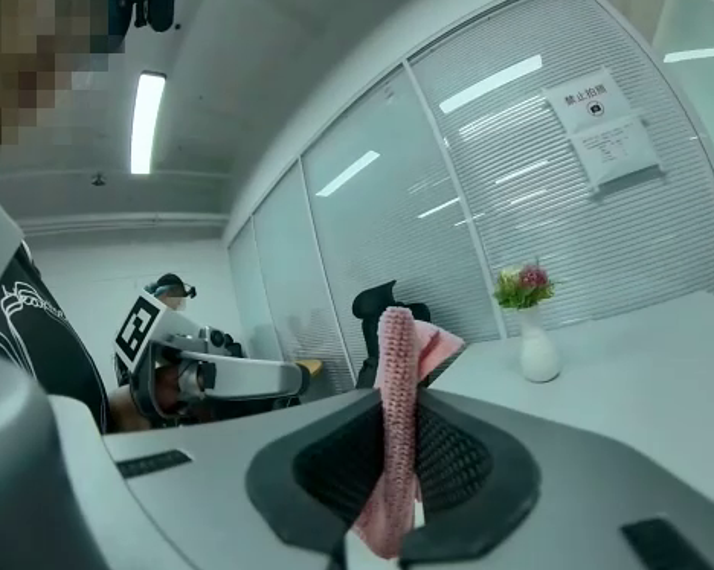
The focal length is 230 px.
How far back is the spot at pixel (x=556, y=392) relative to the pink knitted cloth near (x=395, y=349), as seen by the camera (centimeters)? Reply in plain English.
Approximately 28 centimetres.
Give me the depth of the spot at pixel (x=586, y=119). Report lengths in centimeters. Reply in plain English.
Approximately 51 centimetres.
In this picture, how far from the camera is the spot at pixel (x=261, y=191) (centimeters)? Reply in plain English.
Its depth is about 237 centimetres.
